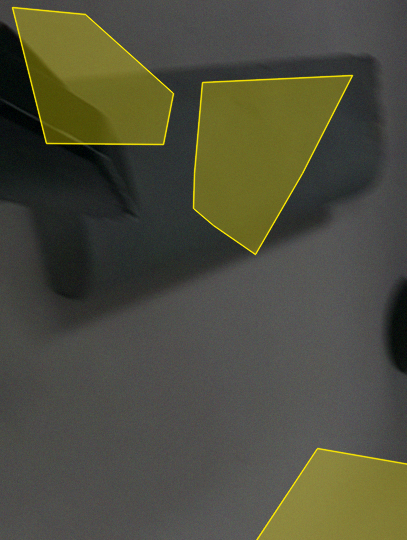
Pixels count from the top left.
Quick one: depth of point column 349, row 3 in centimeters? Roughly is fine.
28
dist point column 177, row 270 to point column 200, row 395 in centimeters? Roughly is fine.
5
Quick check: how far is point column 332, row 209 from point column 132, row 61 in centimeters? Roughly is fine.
12
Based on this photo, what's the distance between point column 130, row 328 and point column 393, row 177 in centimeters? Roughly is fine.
18
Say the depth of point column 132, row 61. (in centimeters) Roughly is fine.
20
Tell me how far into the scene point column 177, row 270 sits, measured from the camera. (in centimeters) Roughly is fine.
21
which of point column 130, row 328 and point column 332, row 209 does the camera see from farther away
point column 332, row 209
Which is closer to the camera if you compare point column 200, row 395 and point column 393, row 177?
point column 200, row 395
